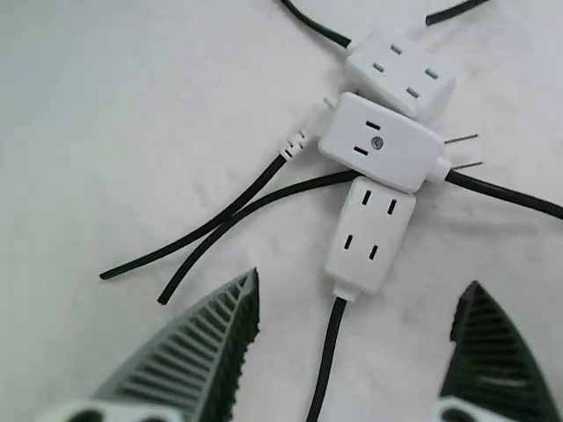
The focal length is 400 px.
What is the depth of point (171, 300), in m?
0.215
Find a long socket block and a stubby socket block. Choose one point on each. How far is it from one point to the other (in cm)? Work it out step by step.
Long socket block: pixel (369, 231), depth ≈ 17.6 cm
Stubby socket block: pixel (401, 74), depth ≈ 18.3 cm
Difference across the image ≈ 7.4 cm
Depth difference = 18.3 - 17.6 = 0.7 cm
Straight-line distance = sqrt(difference across the image^2 + depth difference^2) = sqrt(7.4^2 + 0.7^2) = 7.4 cm
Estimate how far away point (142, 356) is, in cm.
8.9
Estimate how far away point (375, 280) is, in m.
0.175
